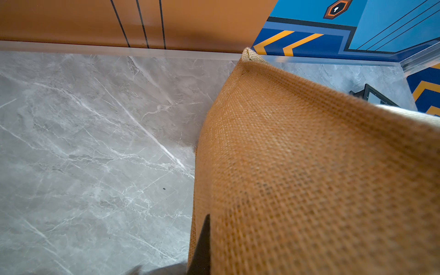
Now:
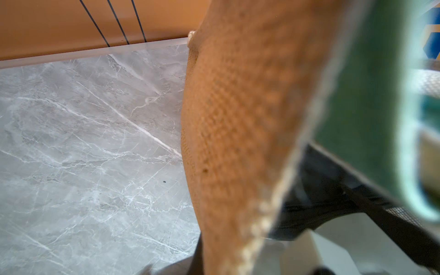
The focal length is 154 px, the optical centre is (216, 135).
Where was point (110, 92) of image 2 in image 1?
[125, 93]
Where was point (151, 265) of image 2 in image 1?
[140, 266]
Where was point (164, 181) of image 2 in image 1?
[164, 188]
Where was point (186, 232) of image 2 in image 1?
[177, 239]
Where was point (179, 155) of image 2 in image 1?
[182, 165]
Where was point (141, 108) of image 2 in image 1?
[152, 114]
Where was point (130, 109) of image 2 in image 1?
[142, 113]
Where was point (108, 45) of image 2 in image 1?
[128, 45]
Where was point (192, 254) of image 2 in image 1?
[180, 261]
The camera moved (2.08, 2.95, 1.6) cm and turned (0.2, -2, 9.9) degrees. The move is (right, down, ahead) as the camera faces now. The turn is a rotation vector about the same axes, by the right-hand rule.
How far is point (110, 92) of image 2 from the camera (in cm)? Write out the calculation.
In image 1: (125, 93)
Lens distortion: small
Without the rotation = (125, 93) rotated by (-0.2, 2, -9.9) degrees = (127, 110)
Shift in y = 110 - 92 = 18 px
Pixels from centre = 110 - 135 = -25 px
Depth = (focal length * move down - pixels from centre * move ahead) / shift = (154 * 2.95 - (-25) * 1.6) / 18 = (454.3 - (-40)) / 18 = 494.3 / 18 = 27.5 cm
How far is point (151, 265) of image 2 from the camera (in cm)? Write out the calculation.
In image 1: (140, 266)
Lens distortion: small, but non-square pixels can throw off triangulation
Depth ≈ 22.7 cm
